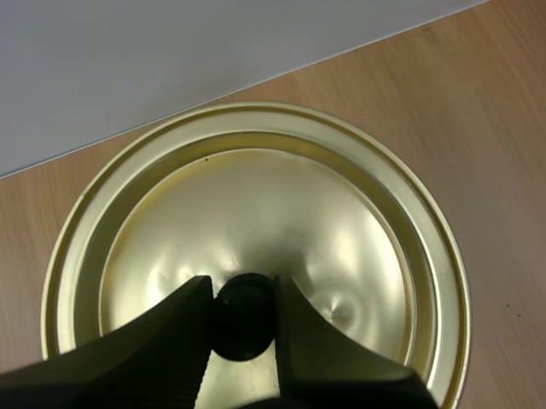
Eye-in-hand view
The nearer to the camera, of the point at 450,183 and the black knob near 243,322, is the black knob near 243,322.
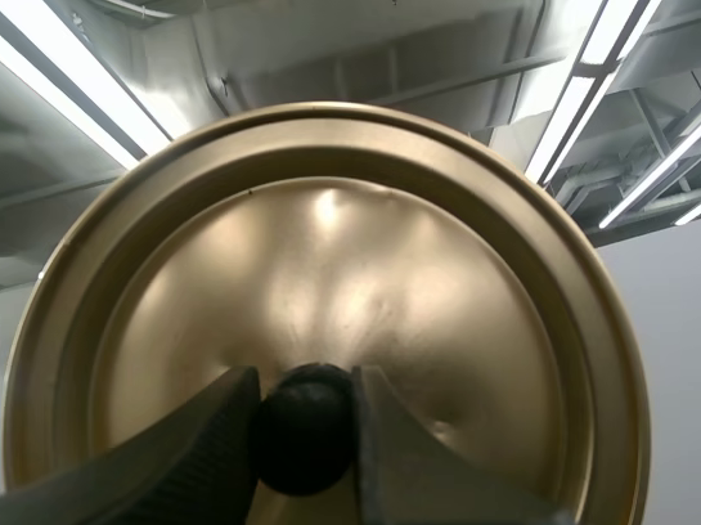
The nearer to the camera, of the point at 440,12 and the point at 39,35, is the point at 39,35.
